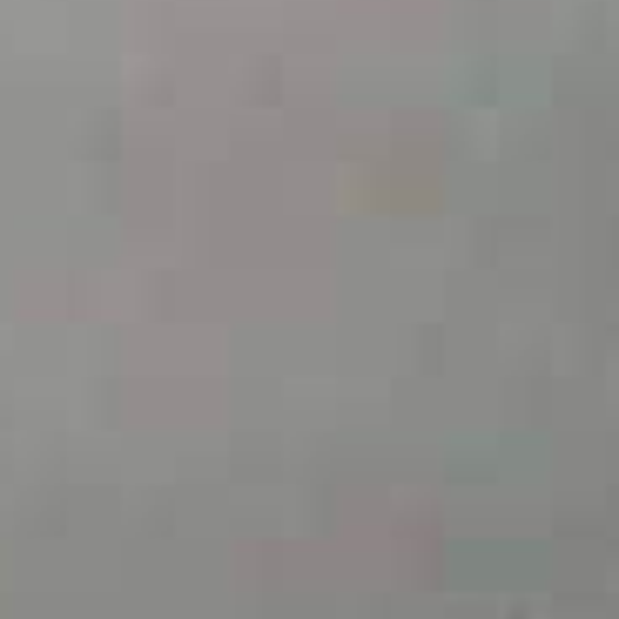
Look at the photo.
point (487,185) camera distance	6.2 centimetres
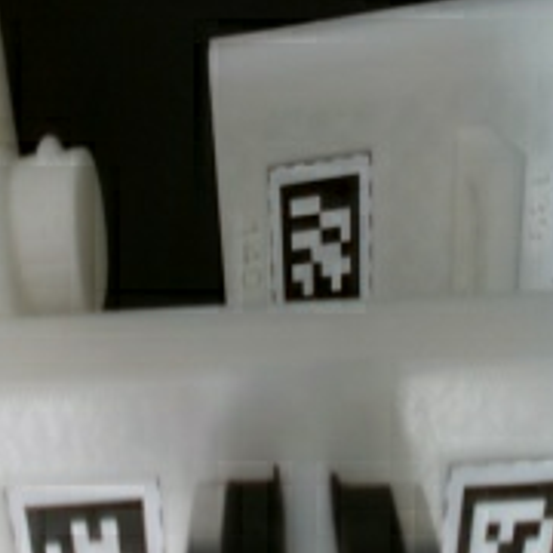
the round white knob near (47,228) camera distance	9.0 centimetres
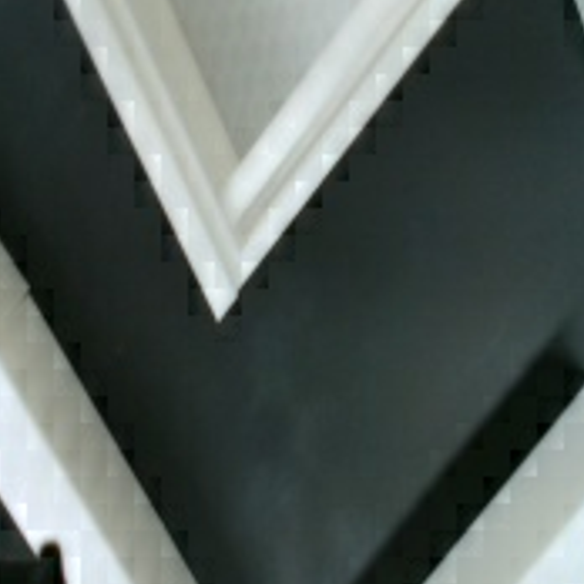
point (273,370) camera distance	20.1 centimetres
